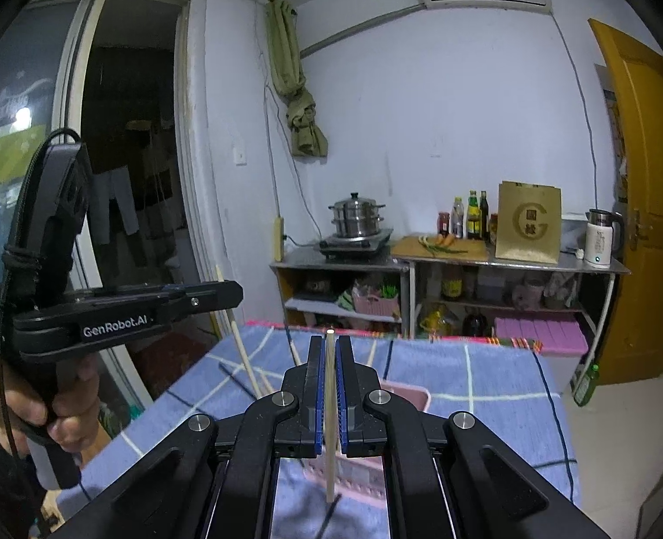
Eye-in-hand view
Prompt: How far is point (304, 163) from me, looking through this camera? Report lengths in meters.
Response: 1.683

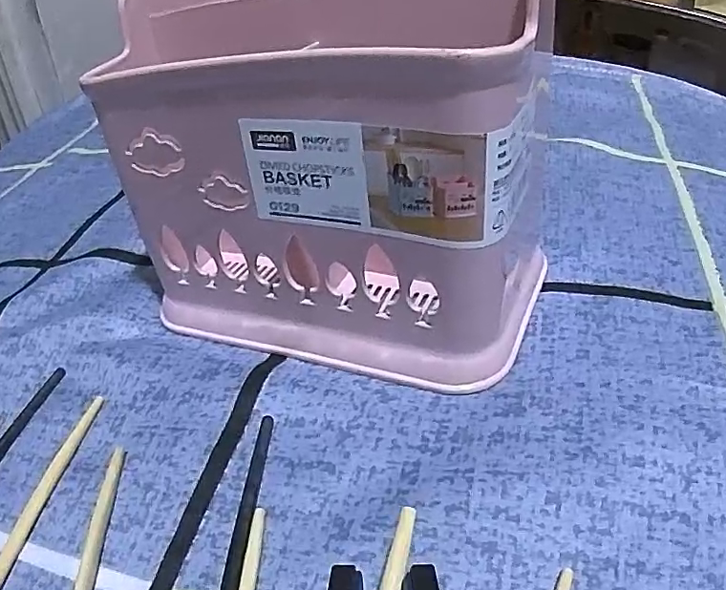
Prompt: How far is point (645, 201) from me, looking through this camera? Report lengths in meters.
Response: 0.283

